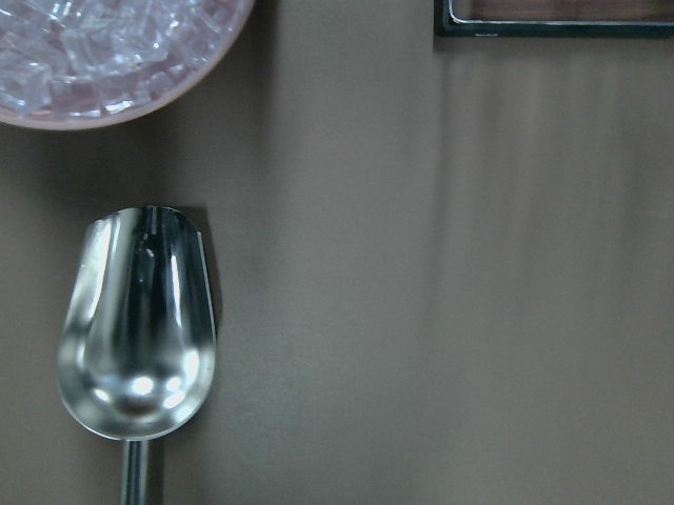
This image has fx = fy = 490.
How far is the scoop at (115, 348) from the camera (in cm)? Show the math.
Actual size ≈ 9.6 cm
Endpoints: (62, 336), (213, 372)
Size in the image = √((213 − 62)² + (372 − 336)²) = 155 px
Distance from the camera = focal length × actual size / size in the image = 490 × 9.6 / 155 = 30.3 cm
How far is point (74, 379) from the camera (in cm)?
30.5
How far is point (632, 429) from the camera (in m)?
0.41
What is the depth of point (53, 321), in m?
0.33
